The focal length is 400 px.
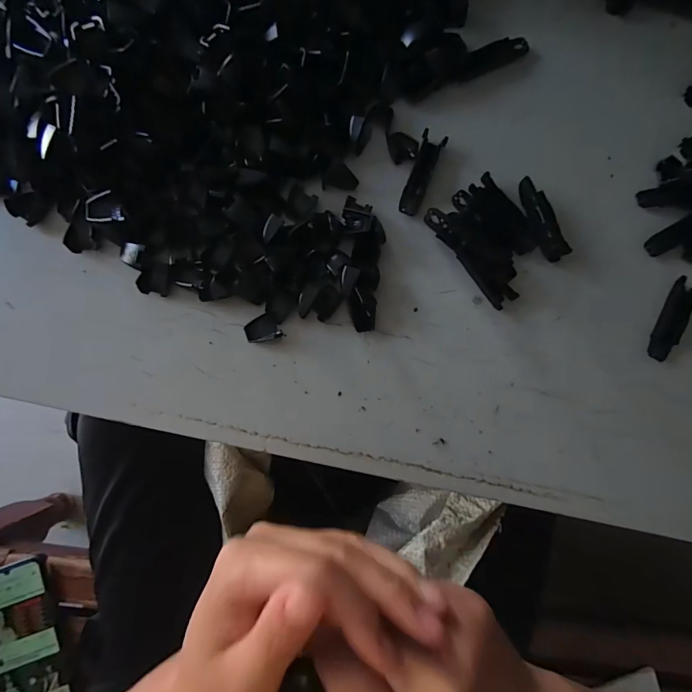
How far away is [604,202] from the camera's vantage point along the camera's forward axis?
1.016 feet

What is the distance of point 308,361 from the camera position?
0.914 ft

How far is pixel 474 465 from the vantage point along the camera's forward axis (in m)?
0.279

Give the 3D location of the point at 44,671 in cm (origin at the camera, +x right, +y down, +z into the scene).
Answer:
(-34.1, 36.9, 45.8)

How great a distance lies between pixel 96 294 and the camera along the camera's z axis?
0.272m

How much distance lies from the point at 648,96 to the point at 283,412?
372mm

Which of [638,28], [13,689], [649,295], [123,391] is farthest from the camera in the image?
[13,689]

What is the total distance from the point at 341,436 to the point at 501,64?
1.020ft

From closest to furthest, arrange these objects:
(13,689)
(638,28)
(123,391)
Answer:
(123,391) < (638,28) < (13,689)

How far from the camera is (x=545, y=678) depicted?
188 mm

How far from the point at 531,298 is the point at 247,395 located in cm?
21.4

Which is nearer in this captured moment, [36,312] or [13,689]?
[36,312]

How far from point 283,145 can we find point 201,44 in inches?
2.94

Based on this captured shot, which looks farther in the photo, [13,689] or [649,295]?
[13,689]

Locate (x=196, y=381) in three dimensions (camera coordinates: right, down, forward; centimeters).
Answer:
(-10.1, 2.4, 27.2)

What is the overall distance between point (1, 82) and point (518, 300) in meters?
0.366

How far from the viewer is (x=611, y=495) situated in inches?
11.05

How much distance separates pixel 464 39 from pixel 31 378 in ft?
1.311

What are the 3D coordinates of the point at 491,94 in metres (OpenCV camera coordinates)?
(0.113, -0.195, 0.314)

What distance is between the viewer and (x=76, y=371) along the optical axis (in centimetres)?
27.1

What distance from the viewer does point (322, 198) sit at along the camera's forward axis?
290 millimetres

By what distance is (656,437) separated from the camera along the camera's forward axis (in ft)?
0.945

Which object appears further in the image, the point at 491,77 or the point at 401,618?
the point at 491,77
